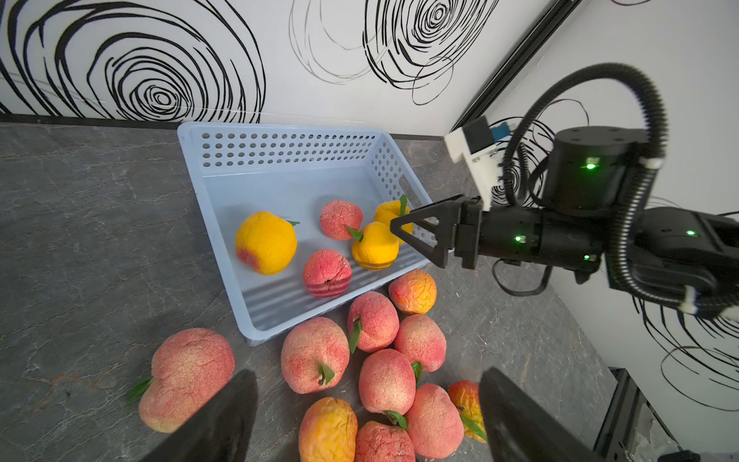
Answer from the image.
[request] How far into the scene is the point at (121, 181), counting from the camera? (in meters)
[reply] 0.318 meters.
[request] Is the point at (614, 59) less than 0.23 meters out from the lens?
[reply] No.
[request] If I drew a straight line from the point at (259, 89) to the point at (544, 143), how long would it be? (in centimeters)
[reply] 69.4 centimeters.
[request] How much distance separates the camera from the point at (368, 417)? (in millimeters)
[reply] 314 millimeters.
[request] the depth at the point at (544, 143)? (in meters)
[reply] 0.680 meters.
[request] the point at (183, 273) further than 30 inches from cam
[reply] No.
